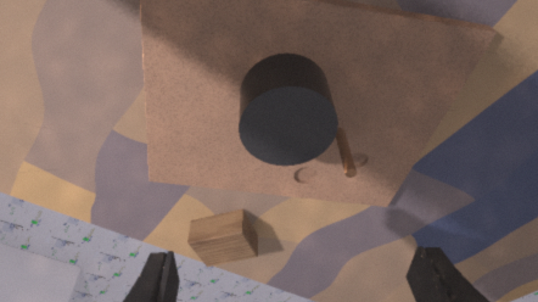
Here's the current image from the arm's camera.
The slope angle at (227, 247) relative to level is 0°.
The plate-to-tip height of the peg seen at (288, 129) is 30 mm.
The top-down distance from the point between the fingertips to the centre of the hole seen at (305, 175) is 59 mm.
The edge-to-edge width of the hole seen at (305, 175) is 15 mm.
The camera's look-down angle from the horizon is 49°.
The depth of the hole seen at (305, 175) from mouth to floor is 3 mm.
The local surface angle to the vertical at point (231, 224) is 0°.
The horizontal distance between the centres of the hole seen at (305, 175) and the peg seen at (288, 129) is 61 mm.
